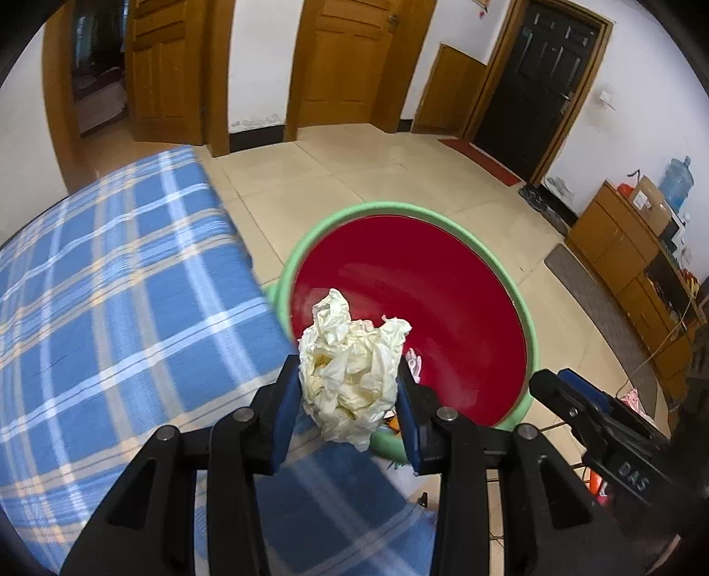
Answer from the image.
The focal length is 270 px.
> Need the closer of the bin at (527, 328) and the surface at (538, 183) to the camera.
The bin at (527, 328), it seems.
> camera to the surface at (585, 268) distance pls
1408 mm or so.
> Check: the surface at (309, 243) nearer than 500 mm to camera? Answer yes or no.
Yes
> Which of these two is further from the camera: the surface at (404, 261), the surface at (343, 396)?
Probably the surface at (404, 261).
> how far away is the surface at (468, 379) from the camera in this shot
Roughly 300 mm from the viewpoint.
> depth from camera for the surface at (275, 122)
That's 1338 mm.
